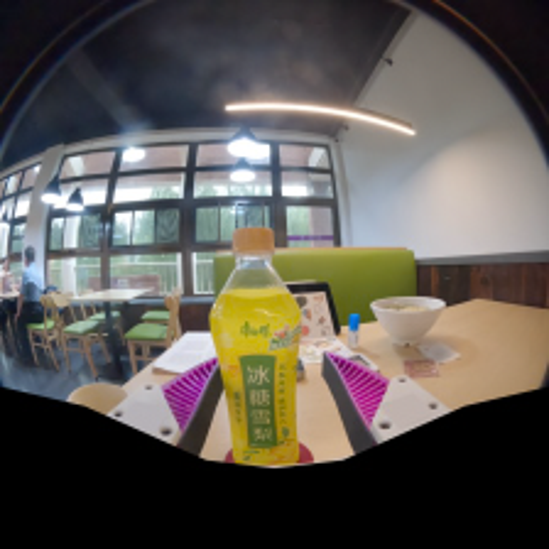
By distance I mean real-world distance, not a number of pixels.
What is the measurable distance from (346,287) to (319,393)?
1031 mm

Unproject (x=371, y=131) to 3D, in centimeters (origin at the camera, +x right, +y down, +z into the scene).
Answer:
(113.1, -168.6, 192.2)

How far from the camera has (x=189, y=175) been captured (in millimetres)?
2855

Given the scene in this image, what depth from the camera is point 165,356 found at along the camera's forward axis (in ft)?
1.363

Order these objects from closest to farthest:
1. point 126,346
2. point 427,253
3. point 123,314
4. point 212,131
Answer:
point 427,253 < point 126,346 < point 123,314 < point 212,131

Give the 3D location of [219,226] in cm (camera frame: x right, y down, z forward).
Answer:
(-82.9, -68.3, 301.9)

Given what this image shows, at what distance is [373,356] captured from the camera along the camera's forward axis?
399 mm

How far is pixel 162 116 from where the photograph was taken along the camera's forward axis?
2272 millimetres

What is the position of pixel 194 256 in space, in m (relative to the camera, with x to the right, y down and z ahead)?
(-1.181, -0.251, 2.967)

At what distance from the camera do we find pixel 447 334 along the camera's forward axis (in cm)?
42.4

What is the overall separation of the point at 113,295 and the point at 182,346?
1844 millimetres

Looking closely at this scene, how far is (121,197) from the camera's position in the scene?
259.0cm

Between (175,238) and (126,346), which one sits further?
(175,238)

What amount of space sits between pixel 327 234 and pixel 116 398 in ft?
11.175

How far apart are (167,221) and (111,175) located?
4.888 feet

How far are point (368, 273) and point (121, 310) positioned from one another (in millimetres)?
2743

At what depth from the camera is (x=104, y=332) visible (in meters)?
1.512

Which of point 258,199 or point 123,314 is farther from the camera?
point 258,199

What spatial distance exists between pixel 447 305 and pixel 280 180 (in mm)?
2882

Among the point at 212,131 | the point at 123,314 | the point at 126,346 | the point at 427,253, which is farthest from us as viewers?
the point at 212,131

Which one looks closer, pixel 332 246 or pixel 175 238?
pixel 175 238

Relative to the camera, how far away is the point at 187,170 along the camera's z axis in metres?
2.835

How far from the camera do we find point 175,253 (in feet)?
9.494
